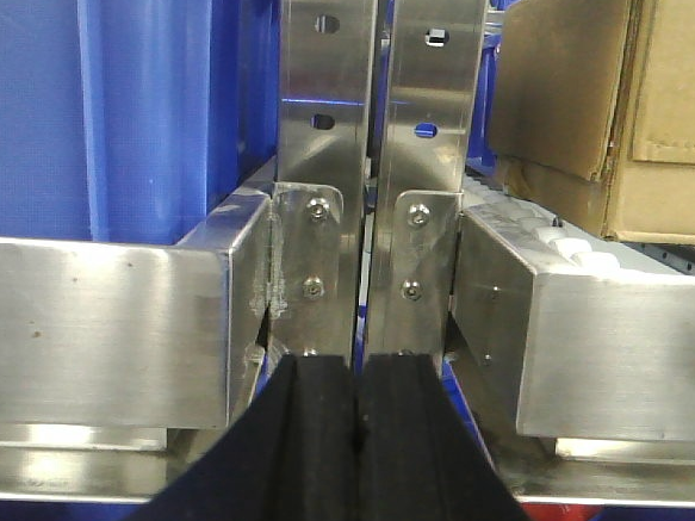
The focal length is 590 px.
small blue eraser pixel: Can't see any small blue eraser.
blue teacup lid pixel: Blue teacup lid not found.
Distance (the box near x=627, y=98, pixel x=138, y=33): 24.9 cm.
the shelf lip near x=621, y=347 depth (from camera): 21.6 cm.
